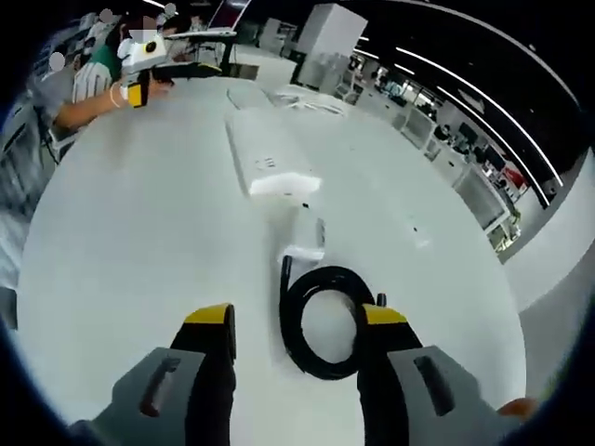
Input: whether the spot at pixel (206,315) is farther from the viewer than the spot at pixel (334,59)
True or false?
Output: False.
Input: what is distance of the spot at pixel (310,250) to the camera
Use a full sentence.
Output: The spot at pixel (310,250) appears at a camera distance of 160 mm.
Input: The spot at pixel (267,129) — depth? Use a full sentence.
Output: From where the picture was taken, the spot at pixel (267,129) is about 284 mm away.
Input: What's the distance from my viewpoint to the spot at pixel (233,144)? Use a full sentence.
Output: The camera is separated from the spot at pixel (233,144) by 256 mm.
Input: Kindly provide the distance between the spot at pixel (310,250) and the spot at pixel (152,157). Use a full sentence.
Output: The Euclidean distance from the spot at pixel (310,250) to the spot at pixel (152,157) measures 246 mm.
